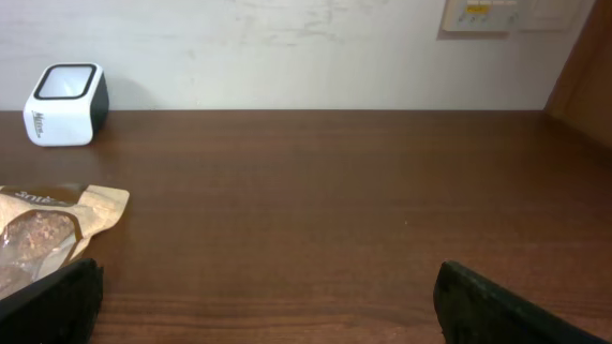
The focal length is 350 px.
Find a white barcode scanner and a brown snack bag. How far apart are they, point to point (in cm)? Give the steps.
White barcode scanner: at (66, 107), depth ≈ 48.1 cm
Brown snack bag: at (18, 230), depth ≈ 29.9 cm
Difference across the image ≈ 14.4 cm
Depth difference = 48.1 − 29.9 = 18.2 cm
Total distance = √(difference across the image² + depth difference²) = √(14.4² + 18.2²) = 23.2 cm
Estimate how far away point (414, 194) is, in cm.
42.0
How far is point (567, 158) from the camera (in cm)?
51.1
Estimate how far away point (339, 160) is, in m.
0.488
